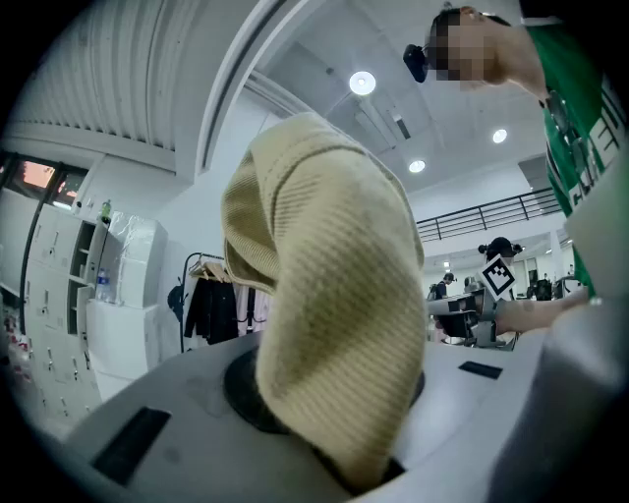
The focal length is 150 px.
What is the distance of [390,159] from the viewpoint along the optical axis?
3.961m

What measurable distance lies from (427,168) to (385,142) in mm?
1770

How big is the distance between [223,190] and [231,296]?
4.237 ft

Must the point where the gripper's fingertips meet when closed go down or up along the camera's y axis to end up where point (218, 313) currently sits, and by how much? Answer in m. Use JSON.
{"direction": "down", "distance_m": 0.526}

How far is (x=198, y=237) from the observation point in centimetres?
134.3

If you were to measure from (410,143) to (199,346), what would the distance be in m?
5.897

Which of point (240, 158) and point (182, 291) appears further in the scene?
point (240, 158)

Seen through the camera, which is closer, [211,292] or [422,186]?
[211,292]

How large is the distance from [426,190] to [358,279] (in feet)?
20.964

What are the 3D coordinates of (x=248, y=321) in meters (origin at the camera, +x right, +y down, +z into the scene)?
(-0.500, 0.518, 0.964)

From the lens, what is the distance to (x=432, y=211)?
165.29 inches

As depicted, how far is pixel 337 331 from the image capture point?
0.180 feet

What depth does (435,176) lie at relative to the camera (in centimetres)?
402.1

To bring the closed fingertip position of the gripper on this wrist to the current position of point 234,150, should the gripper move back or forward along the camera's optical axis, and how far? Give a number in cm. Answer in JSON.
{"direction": "forward", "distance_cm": 162.8}

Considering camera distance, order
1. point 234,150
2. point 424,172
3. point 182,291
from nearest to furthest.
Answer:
point 182,291 → point 234,150 → point 424,172

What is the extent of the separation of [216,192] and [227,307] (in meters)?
1.344

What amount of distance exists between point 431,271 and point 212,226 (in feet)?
22.488

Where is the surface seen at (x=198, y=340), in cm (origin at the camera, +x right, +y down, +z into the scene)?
(-119.2, 90.2, 111.7)

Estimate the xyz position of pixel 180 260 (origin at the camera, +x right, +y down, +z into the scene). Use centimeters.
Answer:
(-137.3, 10.1, 118.2)

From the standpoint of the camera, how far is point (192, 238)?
1300 millimetres

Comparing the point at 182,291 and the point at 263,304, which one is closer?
the point at 182,291

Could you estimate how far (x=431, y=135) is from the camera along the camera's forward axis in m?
2.704

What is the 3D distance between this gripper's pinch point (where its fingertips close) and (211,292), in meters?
1.549

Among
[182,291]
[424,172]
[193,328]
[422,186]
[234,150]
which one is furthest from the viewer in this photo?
[422,186]

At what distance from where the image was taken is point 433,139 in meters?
2.797

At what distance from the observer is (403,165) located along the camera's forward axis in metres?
4.052

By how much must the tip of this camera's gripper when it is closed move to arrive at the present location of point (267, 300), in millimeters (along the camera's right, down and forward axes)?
(-529, 472, 1381)
